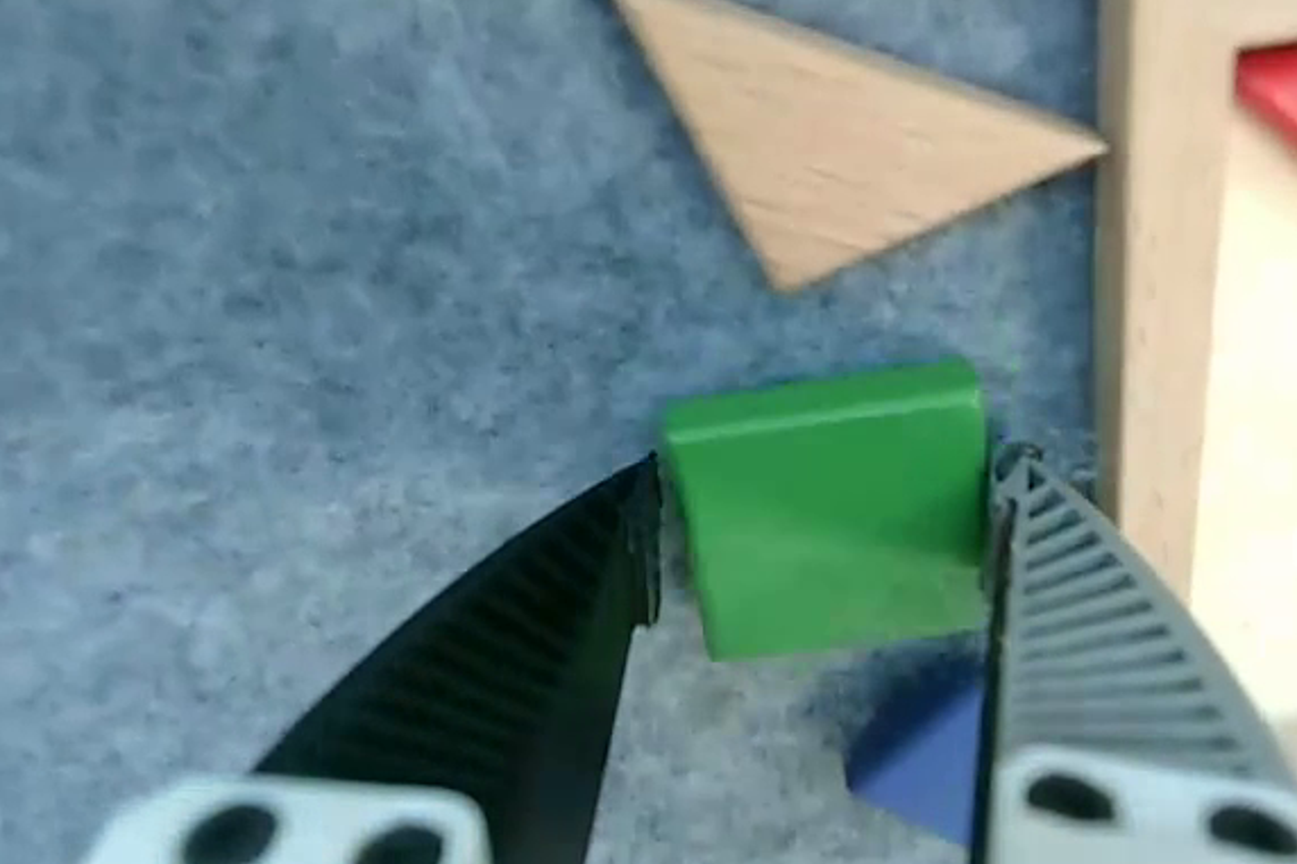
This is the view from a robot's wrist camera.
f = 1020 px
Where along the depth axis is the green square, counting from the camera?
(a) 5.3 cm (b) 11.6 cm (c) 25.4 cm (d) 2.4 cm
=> (b)
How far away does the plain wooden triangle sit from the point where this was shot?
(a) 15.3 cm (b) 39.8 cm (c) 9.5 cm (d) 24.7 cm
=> (c)
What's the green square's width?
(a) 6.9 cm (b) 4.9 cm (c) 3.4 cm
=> (c)
